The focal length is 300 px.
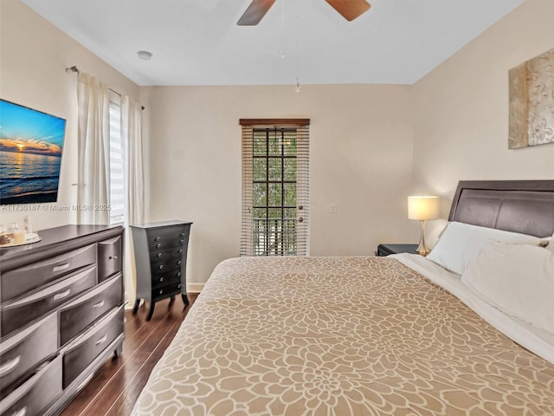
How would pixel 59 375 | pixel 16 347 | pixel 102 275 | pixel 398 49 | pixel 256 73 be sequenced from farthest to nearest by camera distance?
pixel 256 73 → pixel 398 49 → pixel 102 275 → pixel 59 375 → pixel 16 347

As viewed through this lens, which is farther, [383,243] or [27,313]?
[383,243]

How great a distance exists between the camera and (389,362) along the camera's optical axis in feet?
3.23

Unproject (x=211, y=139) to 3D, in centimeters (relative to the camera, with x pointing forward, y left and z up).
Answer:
(377, 82, 86)

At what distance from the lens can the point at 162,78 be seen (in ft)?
11.4

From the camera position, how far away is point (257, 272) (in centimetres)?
200

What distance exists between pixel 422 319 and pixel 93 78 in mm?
3070

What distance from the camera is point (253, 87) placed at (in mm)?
3727

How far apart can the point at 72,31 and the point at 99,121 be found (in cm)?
70

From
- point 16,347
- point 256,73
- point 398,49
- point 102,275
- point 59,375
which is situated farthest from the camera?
point 256,73

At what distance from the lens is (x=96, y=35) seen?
2.50m

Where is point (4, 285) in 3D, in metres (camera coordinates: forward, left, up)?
(1.37, 1.24, -0.35)

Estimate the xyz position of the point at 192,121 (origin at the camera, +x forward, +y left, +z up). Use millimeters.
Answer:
(3766, 1058, 1080)

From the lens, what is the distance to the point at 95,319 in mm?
2021

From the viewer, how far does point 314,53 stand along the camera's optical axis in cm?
284

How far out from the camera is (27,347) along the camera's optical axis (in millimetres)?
1475

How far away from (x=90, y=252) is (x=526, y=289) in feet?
7.91

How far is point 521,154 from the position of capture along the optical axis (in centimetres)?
207

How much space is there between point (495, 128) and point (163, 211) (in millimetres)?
3529

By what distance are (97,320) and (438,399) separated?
208 cm

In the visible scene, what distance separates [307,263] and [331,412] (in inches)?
59.6

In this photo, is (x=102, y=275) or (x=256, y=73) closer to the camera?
(x=102, y=275)
